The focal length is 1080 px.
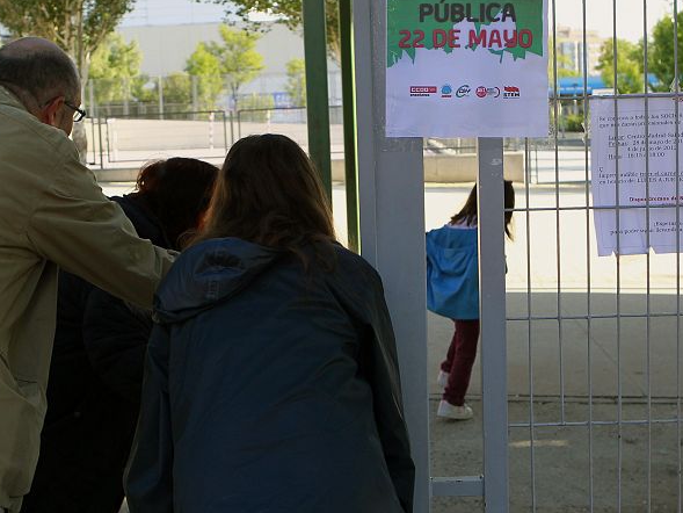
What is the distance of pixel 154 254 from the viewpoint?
2.55 meters

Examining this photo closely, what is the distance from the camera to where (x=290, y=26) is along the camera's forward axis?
21900mm

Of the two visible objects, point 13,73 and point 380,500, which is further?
point 13,73

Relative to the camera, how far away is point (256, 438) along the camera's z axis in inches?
81.3

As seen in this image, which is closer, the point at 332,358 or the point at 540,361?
the point at 332,358

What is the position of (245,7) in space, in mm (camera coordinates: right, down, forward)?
(-1941, -5015, 21685)

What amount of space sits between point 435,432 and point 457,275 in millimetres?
912

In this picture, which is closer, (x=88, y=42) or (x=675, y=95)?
(x=675, y=95)

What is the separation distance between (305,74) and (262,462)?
1231mm

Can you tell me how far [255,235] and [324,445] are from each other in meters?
0.48

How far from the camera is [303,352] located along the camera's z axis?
6.94 ft

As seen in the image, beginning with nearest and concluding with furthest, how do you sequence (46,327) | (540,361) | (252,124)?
(46,327), (540,361), (252,124)

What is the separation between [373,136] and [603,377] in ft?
16.6

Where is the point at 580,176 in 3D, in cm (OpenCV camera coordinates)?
(69, -23, 313)

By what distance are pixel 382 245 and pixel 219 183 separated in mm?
519

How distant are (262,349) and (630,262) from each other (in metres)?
11.2

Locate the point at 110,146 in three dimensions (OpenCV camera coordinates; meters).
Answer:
(-5.55, -2.63, 25.89)

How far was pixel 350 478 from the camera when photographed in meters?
2.07

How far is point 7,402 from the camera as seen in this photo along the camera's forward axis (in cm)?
231

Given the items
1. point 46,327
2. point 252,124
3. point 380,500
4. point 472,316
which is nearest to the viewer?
point 380,500

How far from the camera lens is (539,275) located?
11.0 metres

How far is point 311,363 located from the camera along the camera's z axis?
6.94 ft

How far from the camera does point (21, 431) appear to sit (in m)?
2.34
